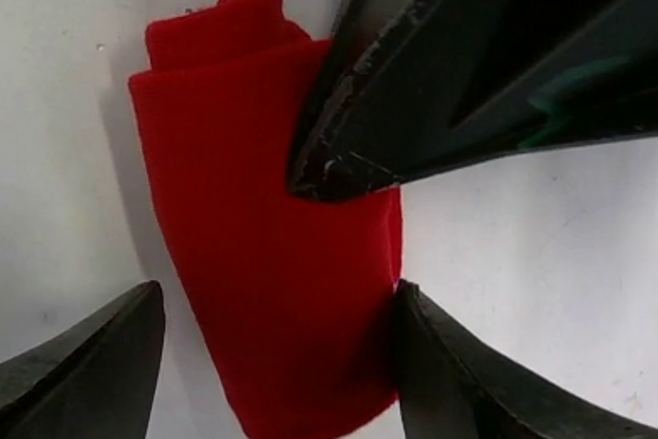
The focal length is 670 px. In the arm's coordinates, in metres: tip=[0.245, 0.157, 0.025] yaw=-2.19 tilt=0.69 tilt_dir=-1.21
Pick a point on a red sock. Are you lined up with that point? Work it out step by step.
Red sock: pixel (287, 276)
Going straight down, the gripper lands at: (275, 300)
Error right in the image ≈ -0.001 m
Error up in the image ≈ 0.009 m
Image right, in the arm's axes = (cos(yaw), sin(yaw)) = (cos(-2.19), sin(-2.19)) = (-0.580, -0.814)
Image up, in the arm's axes = (-sin(yaw), cos(yaw)) = (0.814, -0.580)
Move = error right × image right + error up × image up = -0.001 × (-0.580, -0.814) + 0.009 × (0.814, -0.580) = (0.008, -0.004) m
New position = tip + move = (0.245, 0.157) + (0.008, -0.004) = (0.253, 0.153) m
Distance to move = √(0.008² + (-0.004)²) = 0.009 m
Lined up (within 0.02 m)? 0.009 < 0.02, so yes
